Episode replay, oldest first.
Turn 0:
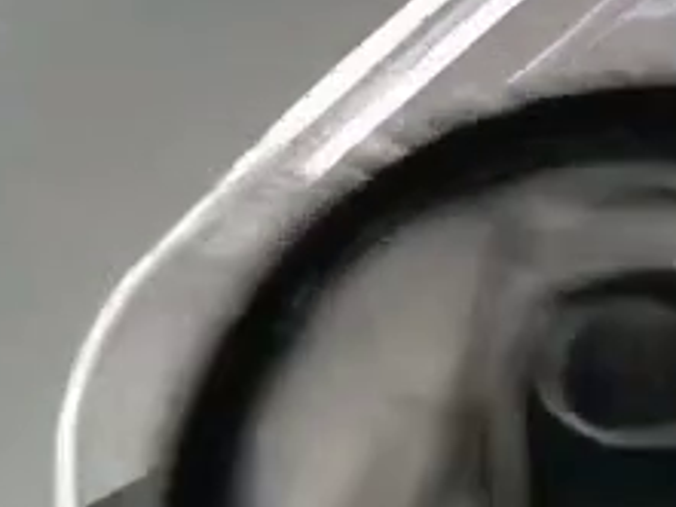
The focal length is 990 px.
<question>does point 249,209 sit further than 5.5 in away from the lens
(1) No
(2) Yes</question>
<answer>(2)</answer>
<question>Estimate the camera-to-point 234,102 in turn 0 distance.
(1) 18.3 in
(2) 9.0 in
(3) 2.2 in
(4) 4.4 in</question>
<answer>(2)</answer>
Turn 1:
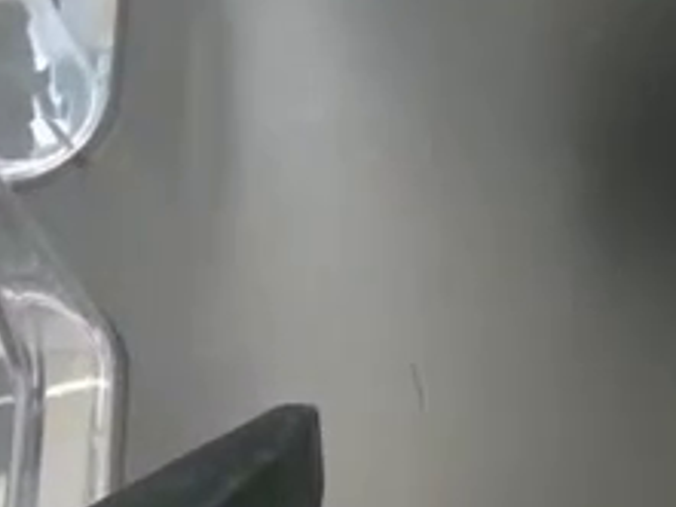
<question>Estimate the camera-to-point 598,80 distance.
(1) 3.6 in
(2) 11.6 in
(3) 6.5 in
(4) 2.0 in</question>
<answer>(2)</answer>
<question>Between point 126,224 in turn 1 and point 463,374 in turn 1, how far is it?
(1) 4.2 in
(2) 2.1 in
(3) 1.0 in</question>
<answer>(1)</answer>
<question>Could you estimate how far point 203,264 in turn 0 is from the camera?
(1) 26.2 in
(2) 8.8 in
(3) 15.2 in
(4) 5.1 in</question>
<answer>(2)</answer>
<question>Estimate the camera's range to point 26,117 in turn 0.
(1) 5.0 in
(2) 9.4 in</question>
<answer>(2)</answer>
